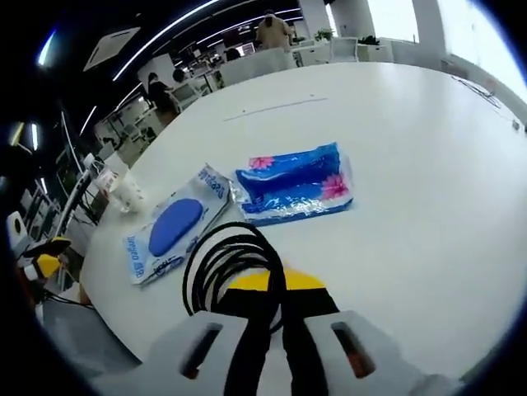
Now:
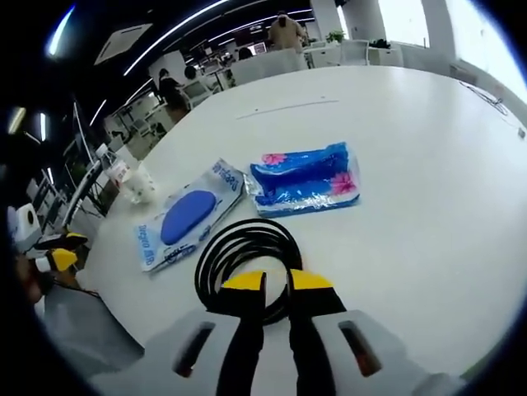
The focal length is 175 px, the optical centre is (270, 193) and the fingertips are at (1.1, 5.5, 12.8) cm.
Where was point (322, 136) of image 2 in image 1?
[311, 135]
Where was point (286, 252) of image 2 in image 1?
[272, 263]
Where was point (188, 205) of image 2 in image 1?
[174, 214]
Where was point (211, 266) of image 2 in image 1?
[199, 280]
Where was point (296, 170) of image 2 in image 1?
[284, 174]
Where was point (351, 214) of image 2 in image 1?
[343, 217]
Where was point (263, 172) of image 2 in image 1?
[249, 177]
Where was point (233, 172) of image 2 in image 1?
[219, 179]
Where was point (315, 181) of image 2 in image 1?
[305, 186]
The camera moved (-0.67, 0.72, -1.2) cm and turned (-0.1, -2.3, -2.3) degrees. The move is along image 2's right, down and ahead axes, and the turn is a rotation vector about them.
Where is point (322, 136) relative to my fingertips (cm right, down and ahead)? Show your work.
In image 1: (311, 135)
Lens distortion: small
Corrected for the turn = (311, 135) rotated by (0.1, 2.3, 2.3) degrees = (321, 136)
Disparity in x = 321 - 322 = -1 px, too small to triangulate
Estimated depth ≈ 28.9 cm
Right of the camera ≈ 9.1 cm
Down from the camera ≈ -10.1 cm
Offset = (right, down, depth) - fingertips = (9.1, -10.1, 28.9) - (1.1, 5.5, 12.8) = (8.0, -15.6, 16.1) cm
Between the fingers? no
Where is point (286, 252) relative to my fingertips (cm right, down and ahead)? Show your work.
In image 1: (272, 263)
Lens distortion: too large to triangulate
Estimated depth ≈ 16.2 cm
Right of the camera ≈ 1.6 cm
Down from the camera ≈ 5.8 cm
Offset = (right, down, depth) - fingertips = (1.6, 5.8, 16.2) - (1.1, 5.5, 12.8) = (0.5, 0.3, 3.4) cm
Between the fingers? no
